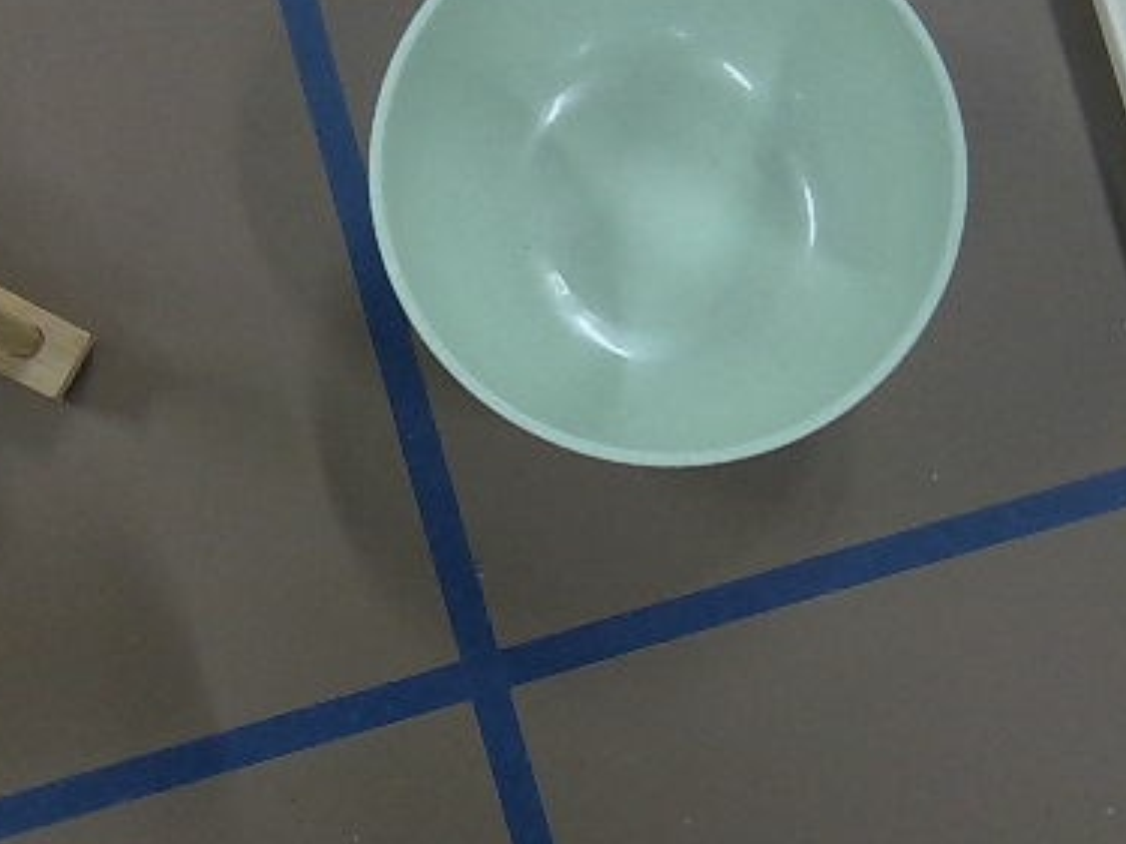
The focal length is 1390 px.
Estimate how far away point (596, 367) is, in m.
0.347
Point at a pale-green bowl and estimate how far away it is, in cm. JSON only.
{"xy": [665, 178], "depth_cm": 35.7}
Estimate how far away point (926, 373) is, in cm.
36.5
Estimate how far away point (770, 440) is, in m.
0.307
